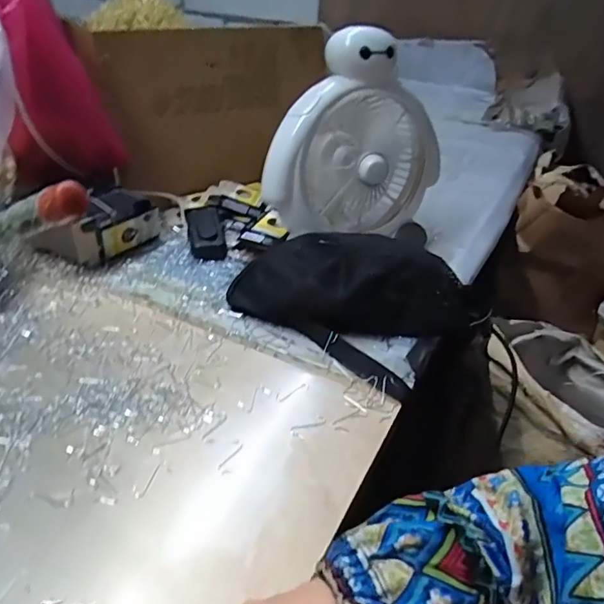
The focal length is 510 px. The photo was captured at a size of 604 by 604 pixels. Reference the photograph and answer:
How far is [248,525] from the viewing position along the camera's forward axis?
39.0 cm

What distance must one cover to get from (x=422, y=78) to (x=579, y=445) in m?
1.391

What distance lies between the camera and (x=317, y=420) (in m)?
0.474

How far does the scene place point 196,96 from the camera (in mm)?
781

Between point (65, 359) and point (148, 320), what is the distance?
0.097 metres

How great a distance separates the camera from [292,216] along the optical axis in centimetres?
67.5

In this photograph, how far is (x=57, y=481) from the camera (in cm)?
41.2

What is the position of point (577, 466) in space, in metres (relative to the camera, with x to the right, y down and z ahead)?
(0.181, 0.108, 0.335)

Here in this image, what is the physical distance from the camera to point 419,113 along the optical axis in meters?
0.673

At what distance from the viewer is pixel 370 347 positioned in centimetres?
54.2

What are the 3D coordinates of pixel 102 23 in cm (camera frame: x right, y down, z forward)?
(-41.8, -58.3, 107.9)

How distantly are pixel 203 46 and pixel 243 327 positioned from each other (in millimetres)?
419

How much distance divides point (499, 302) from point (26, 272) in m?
0.791

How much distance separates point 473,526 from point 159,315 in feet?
1.342

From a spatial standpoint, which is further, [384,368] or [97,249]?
[97,249]

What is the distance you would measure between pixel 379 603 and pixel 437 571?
0.128 feet

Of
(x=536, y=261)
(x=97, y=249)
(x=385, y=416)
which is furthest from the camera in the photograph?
(x=536, y=261)

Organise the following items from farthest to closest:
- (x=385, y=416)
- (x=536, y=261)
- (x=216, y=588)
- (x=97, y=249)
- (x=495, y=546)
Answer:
(x=536, y=261)
(x=97, y=249)
(x=385, y=416)
(x=216, y=588)
(x=495, y=546)

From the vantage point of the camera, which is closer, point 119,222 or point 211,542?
point 211,542

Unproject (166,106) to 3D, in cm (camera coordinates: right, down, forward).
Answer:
(-19.7, -28.3, 74.7)

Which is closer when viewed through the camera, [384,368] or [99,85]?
[384,368]

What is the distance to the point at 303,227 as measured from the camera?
684 millimetres

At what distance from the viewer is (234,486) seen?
415mm
